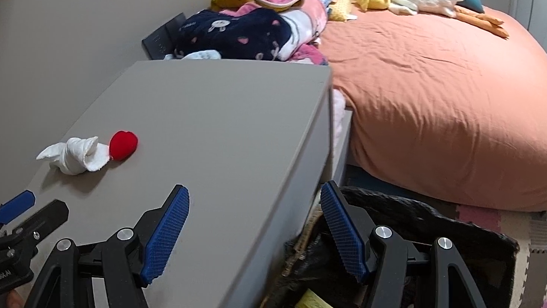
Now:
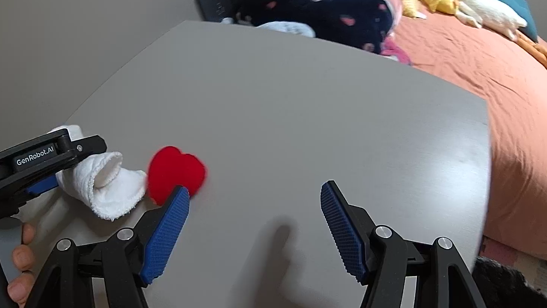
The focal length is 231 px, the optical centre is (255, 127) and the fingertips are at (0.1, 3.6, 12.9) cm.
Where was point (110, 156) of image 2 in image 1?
[93, 140]
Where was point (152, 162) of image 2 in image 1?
[112, 138]
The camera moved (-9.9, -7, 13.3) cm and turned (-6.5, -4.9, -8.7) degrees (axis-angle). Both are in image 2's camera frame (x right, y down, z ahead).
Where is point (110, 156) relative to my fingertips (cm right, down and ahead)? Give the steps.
Same point in image 1: (93, 140)
Lens distortion: too large to triangulate
Depth ~ 14.6 cm
Right of the camera ~ -10.8 cm
Down from the camera ~ 2.1 cm
From the fingertips = (right, down, depth) - fingertips = (-10.8, 2.1, 14.6) - (0.1, 3.6, 12.9) = (-10.9, -1.5, 1.7) cm
If I closed now, would that point be between the fingertips? no
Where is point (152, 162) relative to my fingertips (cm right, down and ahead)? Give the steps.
Same point in image 1: (112, 138)
Lens distortion: too large to triangulate
Depth ~ 16.0 cm
Right of the camera ~ -7.8 cm
Down from the camera ~ 2.7 cm
From the fingertips = (right, down, depth) - fingertips = (-7.8, 2.7, 16.0) - (0.1, 3.6, 12.9) = (-7.9, -0.9, 3.1) cm
If I closed now, would that point be between the fingertips? no
